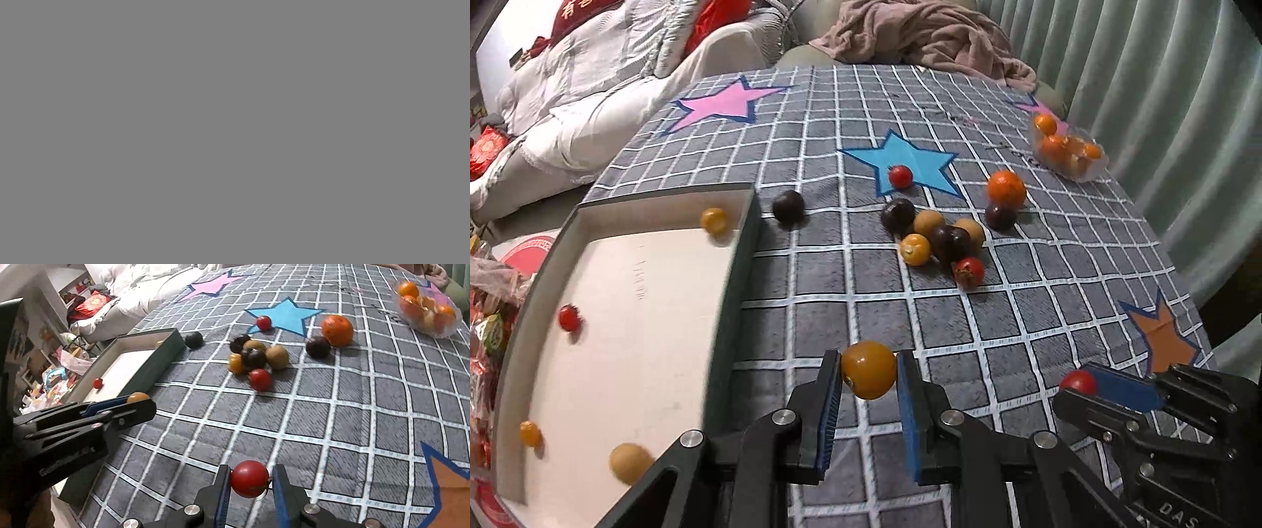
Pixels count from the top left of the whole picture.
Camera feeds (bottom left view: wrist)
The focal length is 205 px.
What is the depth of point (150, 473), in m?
0.180
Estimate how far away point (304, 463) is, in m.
0.151
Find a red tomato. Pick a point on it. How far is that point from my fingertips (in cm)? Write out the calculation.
Where the fingertips would meet: pixel (252, 476), depth: about 12.9 cm
Red tomato: pixel (250, 478), depth: about 11.1 cm
Ahead = object depth - fingertip depth = 11.1 - 12.9 = -1.8 cm
Right of the fingertips: about -0.1 cm
Down from the fingertips: about -0.4 cm
Straight-line distance = sqrt(ahead^2 + right^2 + down^2) = sqrt((-1.8)^2 + (-0.1)^2 + (-0.4)^2) = 1.8 cm
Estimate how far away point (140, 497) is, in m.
0.166
